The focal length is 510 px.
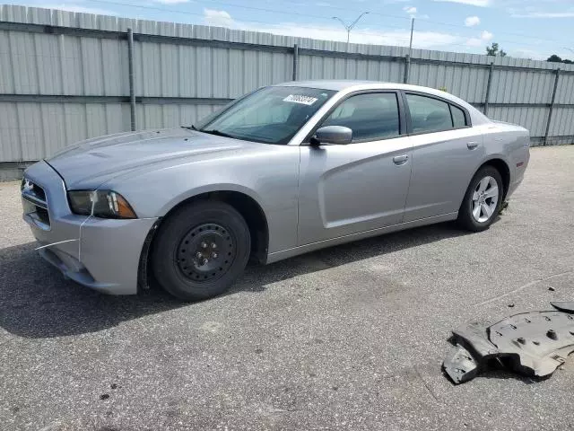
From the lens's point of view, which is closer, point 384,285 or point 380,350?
point 380,350

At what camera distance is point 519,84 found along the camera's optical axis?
47.3 ft

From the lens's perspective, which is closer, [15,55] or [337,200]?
[337,200]

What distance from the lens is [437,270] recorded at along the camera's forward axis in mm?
4645

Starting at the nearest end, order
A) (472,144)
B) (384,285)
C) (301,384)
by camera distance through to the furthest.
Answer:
(301,384)
(384,285)
(472,144)

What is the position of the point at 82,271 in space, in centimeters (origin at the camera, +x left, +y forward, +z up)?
(136, 339, -37)

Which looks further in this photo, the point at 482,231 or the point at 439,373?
the point at 482,231

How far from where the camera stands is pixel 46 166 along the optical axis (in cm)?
384

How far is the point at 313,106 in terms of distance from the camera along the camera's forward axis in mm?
4398

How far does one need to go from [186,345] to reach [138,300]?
0.78 metres

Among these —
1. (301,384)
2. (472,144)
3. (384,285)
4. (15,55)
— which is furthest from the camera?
(15,55)

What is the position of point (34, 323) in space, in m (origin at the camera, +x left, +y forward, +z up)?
(1.67, 3.38, -0.72)

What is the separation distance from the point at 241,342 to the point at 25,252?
259 cm

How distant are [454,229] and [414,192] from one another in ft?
4.22

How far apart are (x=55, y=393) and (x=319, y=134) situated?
257 centimetres

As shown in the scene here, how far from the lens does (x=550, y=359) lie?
3.12 m

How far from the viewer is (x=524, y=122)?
48.5ft

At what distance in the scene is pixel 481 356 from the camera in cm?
304

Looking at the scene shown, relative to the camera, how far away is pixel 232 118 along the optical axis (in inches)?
190

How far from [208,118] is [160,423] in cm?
326

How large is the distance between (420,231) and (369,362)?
10.0 feet

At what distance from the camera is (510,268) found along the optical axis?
473 centimetres

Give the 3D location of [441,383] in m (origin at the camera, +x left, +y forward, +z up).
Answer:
(-0.87, 2.89, -0.95)
